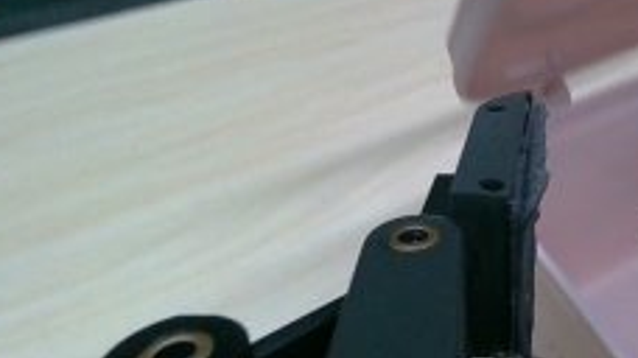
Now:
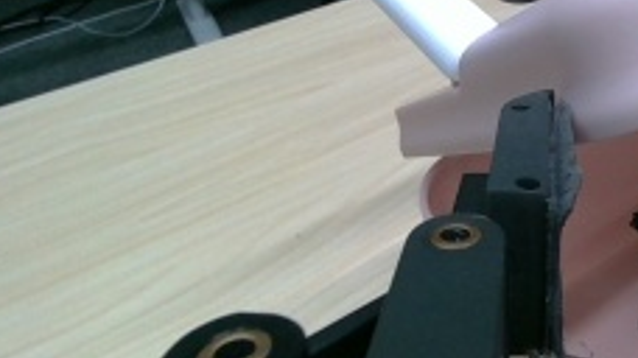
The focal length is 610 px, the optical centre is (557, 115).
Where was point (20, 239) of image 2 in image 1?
[30, 180]
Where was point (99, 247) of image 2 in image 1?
[112, 196]
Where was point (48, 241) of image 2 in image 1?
[59, 186]
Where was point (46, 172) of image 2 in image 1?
[58, 111]
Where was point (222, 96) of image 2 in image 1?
[246, 45]
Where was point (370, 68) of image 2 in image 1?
[404, 27]
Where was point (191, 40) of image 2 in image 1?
out of view
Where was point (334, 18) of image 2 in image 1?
out of view
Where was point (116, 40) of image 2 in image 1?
out of view
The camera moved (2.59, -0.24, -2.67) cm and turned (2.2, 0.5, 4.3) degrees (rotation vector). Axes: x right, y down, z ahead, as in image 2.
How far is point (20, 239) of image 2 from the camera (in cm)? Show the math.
In image 1: (30, 180)
Lens distortion: too large to triangulate
Estimated depth ≈ 35.2 cm
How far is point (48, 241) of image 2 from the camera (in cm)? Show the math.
In image 1: (59, 186)
Lens distortion: small
Corrected for the turn = (59, 186) rotated by (-2.2, -0.5, -4.3) degrees = (55, 248)
Parallax in x = 55 − 48 = 7 px, too small to triangulate
Estimated depth ≈ 35.0 cm
